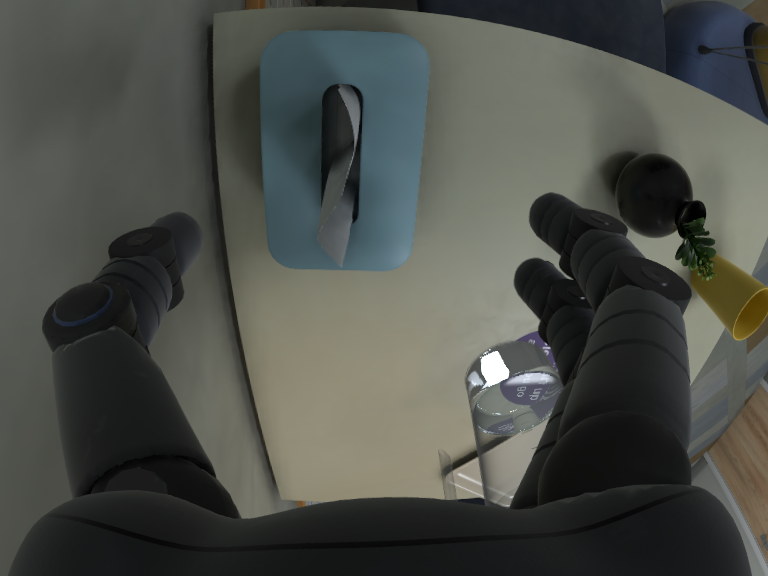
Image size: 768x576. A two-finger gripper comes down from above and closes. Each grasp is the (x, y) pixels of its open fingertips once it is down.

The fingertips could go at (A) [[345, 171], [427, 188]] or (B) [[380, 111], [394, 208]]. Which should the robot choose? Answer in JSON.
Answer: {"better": "A", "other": "too_narrow"}

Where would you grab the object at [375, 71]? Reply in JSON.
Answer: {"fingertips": [[255, 148], [340, 148]]}

